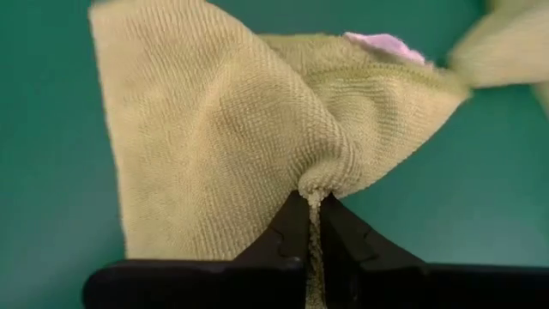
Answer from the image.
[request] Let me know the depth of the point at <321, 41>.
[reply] about 5.4 inches
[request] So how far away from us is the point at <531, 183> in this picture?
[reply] about 7.0 inches
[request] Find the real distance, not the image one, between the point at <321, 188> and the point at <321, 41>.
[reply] about 3.0 inches
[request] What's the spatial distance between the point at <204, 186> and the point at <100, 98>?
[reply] about 2.7 inches
